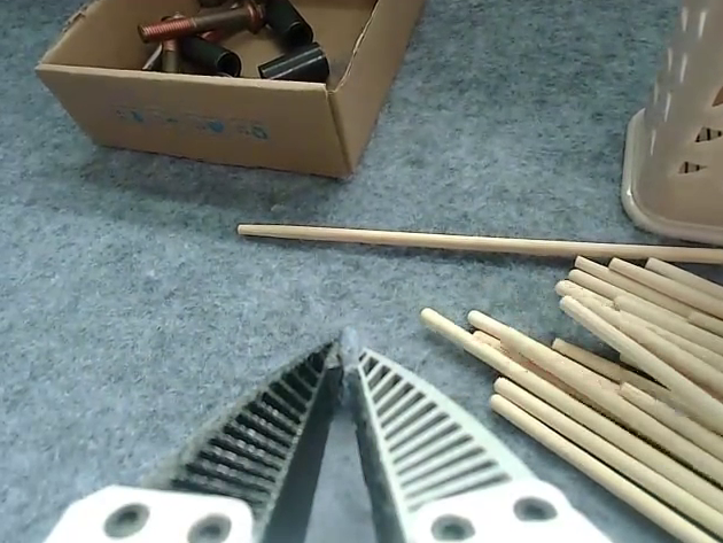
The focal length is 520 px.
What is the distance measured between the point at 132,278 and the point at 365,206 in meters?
0.110

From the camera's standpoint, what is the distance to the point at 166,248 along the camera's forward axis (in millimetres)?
241

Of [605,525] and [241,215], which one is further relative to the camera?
[241,215]

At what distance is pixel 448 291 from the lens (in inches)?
8.09

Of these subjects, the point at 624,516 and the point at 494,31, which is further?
the point at 494,31

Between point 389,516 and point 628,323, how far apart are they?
128 mm

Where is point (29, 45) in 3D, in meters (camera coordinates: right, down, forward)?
(-0.232, -0.158, 0.361)

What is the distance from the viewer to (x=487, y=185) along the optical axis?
0.755 ft

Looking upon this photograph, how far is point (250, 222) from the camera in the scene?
24.1 centimetres

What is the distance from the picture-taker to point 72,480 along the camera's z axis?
0.189m

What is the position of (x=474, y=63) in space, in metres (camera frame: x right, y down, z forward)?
(0.060, -0.110, 0.276)

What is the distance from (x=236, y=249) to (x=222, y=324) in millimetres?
37

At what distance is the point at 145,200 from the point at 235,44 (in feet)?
0.397

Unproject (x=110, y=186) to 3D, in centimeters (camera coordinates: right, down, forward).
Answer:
(-12.9, -4.4, 26.9)

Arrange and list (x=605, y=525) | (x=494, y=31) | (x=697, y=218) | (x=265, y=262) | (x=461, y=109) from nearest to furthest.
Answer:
(x=605, y=525) → (x=697, y=218) → (x=265, y=262) → (x=461, y=109) → (x=494, y=31)

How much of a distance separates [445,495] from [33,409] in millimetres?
191

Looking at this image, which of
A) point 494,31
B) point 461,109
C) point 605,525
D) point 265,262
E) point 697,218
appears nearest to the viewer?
point 605,525

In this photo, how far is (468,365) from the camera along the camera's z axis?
0.188m

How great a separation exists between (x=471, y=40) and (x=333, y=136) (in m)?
0.120

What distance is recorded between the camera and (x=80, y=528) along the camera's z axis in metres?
0.070

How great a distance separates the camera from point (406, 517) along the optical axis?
0.250ft

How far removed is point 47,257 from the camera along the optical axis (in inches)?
9.81

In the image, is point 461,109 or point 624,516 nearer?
point 624,516
